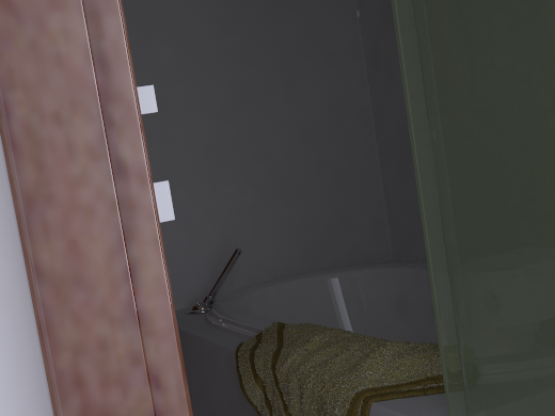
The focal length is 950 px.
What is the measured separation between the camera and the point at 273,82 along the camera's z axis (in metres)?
3.58

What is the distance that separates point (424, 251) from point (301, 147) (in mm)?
612

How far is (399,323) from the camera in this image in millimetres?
3397

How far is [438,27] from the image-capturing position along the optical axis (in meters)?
1.66

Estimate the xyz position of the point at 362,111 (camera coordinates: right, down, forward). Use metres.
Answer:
(0.33, -0.38, 3.75)

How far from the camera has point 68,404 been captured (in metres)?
0.55

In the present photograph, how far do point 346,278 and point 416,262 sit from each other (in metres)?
0.32

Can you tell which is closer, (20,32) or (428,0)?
(20,32)

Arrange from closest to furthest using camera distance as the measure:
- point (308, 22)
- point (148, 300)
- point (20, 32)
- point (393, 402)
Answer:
1. point (20, 32)
2. point (148, 300)
3. point (393, 402)
4. point (308, 22)

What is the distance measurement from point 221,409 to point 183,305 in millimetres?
671

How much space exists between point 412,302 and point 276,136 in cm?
81

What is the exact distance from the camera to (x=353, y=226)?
147 inches

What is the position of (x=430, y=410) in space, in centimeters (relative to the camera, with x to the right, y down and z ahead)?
(31, 40, 188)

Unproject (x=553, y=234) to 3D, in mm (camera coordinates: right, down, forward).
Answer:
(430, 41, 1484)

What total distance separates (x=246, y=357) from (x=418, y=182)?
967mm

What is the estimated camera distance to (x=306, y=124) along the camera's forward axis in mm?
3644

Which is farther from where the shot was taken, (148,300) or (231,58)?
(231,58)

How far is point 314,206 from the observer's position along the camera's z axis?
3663 millimetres

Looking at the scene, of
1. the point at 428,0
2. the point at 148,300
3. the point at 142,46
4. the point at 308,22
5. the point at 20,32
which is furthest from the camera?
the point at 308,22

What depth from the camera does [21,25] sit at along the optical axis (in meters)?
0.53

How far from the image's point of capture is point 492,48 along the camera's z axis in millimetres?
1539

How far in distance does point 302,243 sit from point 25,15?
3129 mm
